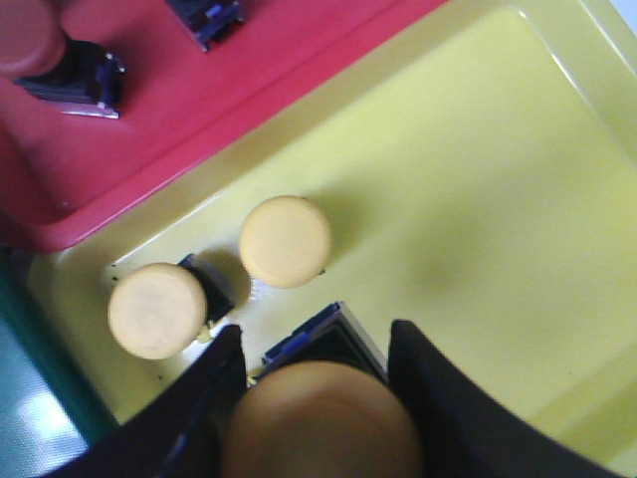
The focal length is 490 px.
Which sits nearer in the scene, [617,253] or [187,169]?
[187,169]

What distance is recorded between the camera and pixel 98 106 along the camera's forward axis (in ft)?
0.85

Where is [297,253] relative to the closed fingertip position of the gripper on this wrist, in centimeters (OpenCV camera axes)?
(-1.0, -2.1, 8.2)

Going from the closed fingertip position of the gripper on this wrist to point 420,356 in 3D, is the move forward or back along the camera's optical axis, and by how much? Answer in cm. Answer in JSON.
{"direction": "back", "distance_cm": 2.2}

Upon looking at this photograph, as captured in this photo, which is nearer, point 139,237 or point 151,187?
point 151,187

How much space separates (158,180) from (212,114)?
2.23 inches

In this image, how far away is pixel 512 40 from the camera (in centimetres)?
28.1

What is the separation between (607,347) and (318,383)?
240 millimetres

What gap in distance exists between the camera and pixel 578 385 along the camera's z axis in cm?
26.5

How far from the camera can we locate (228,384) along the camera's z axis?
0.09 meters

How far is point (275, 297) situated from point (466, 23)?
18.8cm

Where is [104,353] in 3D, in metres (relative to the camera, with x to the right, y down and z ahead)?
(-0.106, 0.063, 0.249)

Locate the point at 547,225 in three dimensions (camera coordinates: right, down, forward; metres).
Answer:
(0.128, -0.001, 0.272)

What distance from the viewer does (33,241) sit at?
242 millimetres

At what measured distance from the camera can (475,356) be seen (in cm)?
26.7

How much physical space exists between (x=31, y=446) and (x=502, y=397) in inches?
8.91

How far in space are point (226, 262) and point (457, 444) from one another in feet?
0.71

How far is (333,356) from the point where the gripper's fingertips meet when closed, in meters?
0.03

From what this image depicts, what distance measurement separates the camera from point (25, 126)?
28.1cm

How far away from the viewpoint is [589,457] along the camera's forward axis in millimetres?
253

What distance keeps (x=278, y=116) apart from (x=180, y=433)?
202 millimetres

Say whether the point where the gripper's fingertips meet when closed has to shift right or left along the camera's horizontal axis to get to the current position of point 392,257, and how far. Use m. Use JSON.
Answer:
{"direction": "right", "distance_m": 0.040}

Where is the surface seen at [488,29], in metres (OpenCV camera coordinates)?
(0.099, -0.113, 0.282)

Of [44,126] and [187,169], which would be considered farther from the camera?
[44,126]

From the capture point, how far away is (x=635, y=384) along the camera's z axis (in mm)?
263
